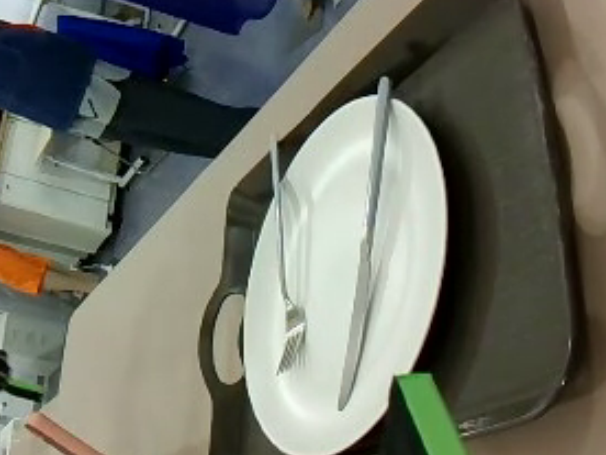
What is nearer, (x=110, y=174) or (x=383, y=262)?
(x=383, y=262)

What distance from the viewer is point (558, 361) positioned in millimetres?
384

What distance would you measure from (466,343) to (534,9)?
0.207 meters

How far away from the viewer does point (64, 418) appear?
48.54 inches

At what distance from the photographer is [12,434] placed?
2326 millimetres

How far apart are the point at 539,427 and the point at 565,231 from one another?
0.099 meters

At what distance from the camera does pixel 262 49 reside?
122.33 inches

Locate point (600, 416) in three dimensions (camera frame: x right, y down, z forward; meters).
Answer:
(0.143, 0.089, 0.357)

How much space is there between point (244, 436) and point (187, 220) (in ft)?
1.132

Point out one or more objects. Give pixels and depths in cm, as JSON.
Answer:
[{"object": "plate", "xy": [354, 284], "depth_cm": 55.1}]

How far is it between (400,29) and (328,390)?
0.254 m

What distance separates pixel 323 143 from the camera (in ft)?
2.029

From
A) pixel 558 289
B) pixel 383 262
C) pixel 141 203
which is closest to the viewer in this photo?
pixel 558 289

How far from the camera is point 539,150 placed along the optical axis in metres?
0.435

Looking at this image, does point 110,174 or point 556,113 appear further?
point 110,174

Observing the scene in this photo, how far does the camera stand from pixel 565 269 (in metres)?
0.375

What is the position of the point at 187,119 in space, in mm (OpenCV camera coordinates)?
(-382, -359, 2628)

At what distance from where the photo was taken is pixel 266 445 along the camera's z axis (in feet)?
2.040
